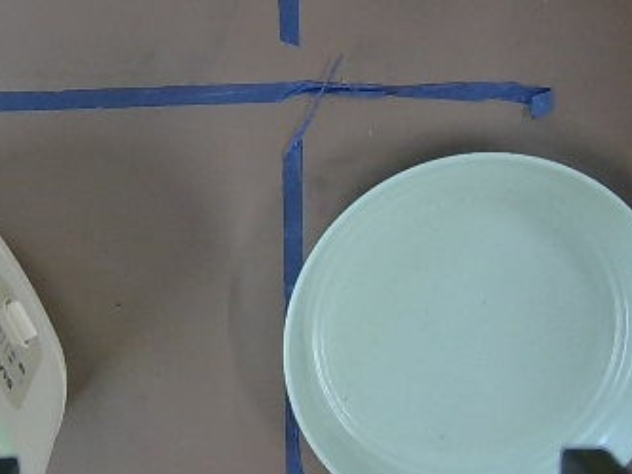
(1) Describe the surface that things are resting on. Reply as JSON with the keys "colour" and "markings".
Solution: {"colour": "brown", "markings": "strips of tape"}
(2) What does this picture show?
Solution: A pale green round plate lies on a brown surface marked with strips of blue tape, with part of an off-white device at the left edge.
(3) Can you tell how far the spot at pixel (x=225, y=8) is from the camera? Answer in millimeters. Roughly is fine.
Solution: 437 mm, roughly.
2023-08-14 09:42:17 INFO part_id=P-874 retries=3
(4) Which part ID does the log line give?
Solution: The log line gives the part ID as P-874.
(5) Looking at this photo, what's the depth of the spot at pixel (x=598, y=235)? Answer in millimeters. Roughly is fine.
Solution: The camera is 475 mm from the spot at pixel (x=598, y=235).
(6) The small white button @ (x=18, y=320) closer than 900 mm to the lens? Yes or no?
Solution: Yes
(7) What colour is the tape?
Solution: The tape is blue.
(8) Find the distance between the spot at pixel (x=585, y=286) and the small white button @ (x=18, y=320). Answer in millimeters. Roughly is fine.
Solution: They're about 291 mm apart.
